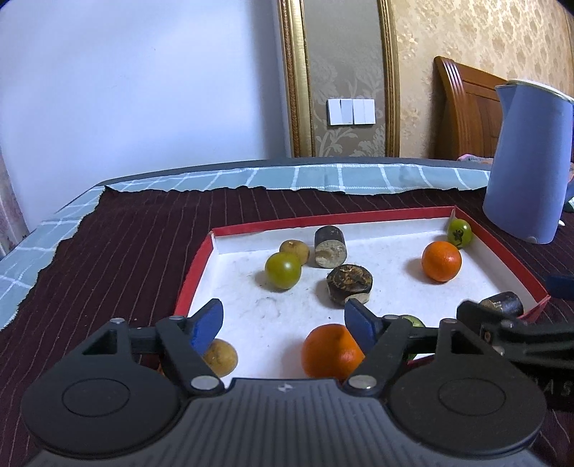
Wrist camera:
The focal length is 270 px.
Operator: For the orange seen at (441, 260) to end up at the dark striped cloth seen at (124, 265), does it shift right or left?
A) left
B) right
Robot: A
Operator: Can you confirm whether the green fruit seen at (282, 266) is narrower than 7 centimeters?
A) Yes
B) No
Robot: A
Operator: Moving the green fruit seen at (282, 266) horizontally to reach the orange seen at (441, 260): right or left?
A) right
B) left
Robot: A
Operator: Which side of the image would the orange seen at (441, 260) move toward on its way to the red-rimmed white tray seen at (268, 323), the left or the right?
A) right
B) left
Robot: B
